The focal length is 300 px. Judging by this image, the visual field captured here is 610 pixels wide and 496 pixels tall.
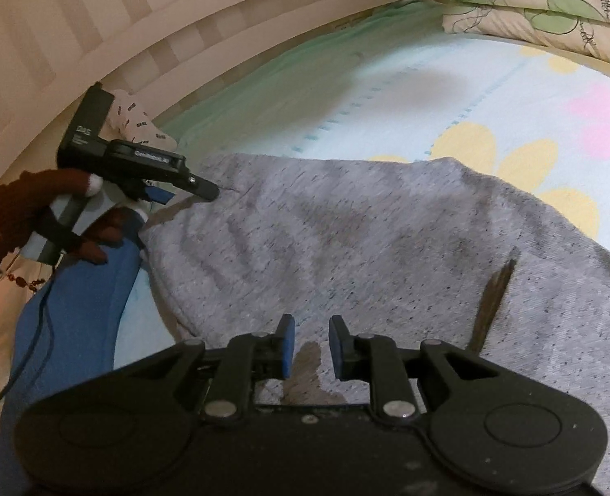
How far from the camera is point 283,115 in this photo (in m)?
0.46

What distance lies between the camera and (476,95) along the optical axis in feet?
1.07

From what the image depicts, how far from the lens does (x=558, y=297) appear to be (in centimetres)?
14.1

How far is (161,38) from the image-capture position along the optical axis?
1.593 ft

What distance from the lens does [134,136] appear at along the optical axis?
17.70 inches

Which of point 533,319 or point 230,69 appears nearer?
point 533,319

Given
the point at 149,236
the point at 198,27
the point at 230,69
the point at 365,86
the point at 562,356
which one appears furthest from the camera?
the point at 230,69

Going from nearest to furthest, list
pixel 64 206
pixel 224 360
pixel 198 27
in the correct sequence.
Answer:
pixel 224 360, pixel 64 206, pixel 198 27

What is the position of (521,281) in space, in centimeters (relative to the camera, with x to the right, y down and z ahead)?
(13.7, 2.0, 15.6)

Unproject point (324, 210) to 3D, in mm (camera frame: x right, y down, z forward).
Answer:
(17, -32, 255)

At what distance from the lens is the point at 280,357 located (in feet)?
0.31

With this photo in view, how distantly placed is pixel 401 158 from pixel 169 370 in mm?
289

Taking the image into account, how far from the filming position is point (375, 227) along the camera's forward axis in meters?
0.23

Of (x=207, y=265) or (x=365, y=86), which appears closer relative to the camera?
(x=207, y=265)

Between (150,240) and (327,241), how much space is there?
0.639ft

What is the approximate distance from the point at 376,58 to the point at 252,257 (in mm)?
503

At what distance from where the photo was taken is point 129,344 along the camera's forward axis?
0.835 ft

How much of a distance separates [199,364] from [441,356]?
7.1 centimetres

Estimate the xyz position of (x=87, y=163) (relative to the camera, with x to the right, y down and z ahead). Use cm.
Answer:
(-20.9, -8.3, 23.0)

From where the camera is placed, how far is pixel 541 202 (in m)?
0.19

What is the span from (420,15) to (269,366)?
988 mm

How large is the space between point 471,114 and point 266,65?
1.753ft

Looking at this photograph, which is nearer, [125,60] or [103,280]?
[103,280]
